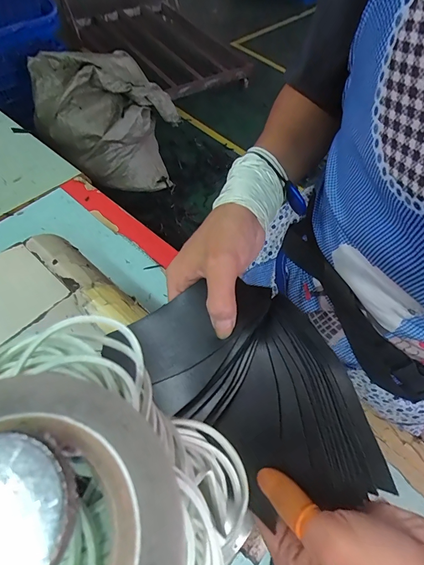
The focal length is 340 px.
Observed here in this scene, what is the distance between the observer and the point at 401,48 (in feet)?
0.575

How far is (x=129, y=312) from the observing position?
0.327 metres

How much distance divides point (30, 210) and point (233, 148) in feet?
5.489

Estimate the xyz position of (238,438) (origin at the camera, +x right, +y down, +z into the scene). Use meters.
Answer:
(0.020, 0.118, 0.253)

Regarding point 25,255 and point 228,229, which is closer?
point 228,229

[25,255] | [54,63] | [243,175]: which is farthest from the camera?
[54,63]

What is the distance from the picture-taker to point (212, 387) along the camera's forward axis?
257 millimetres

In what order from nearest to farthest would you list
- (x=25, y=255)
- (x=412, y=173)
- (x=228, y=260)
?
1. (x=412, y=173)
2. (x=228, y=260)
3. (x=25, y=255)

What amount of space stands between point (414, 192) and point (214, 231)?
13.6 cm

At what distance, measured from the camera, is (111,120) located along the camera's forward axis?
1.479m

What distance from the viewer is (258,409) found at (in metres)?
0.255

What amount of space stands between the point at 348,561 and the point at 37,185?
671mm

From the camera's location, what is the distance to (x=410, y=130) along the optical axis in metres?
0.176

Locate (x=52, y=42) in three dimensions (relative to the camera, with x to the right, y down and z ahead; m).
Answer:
(-0.746, -1.124, 1.568)

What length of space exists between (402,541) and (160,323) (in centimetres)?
20.6

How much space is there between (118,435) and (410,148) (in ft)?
0.638

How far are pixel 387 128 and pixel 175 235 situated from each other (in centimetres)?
137.2

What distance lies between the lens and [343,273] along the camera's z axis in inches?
12.05

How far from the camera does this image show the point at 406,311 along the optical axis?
27.0 centimetres

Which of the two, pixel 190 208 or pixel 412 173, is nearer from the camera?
pixel 412 173

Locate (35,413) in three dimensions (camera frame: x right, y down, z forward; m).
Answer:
(-0.033, 0.024, 0.062)

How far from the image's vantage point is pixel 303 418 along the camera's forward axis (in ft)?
0.760

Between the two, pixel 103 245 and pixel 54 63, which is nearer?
pixel 103 245
